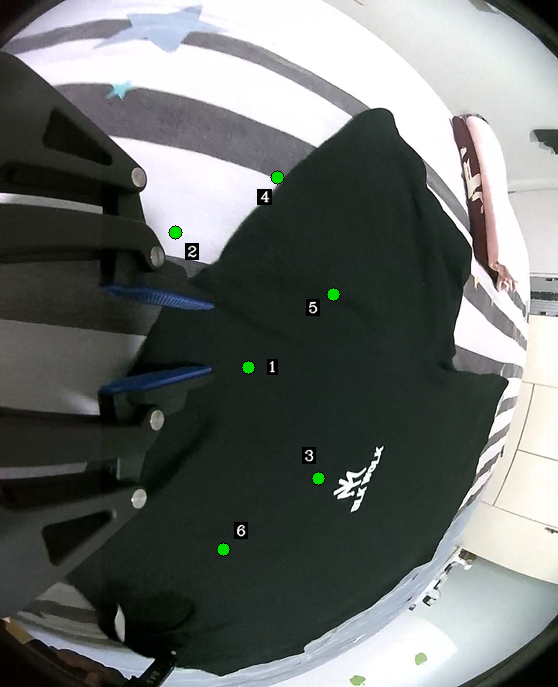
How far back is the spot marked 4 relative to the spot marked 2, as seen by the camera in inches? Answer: 0.8 in
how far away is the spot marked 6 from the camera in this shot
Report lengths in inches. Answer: 5.2 in
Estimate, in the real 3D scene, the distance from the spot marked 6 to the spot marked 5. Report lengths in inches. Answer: 7.1 in
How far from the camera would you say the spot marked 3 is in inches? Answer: 6.4 in
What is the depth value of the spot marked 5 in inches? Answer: 5.8 in
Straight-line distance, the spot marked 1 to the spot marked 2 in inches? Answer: 2.9 in
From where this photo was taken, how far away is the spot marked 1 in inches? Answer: 5.1 in
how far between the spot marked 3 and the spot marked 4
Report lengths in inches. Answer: 7.6 in
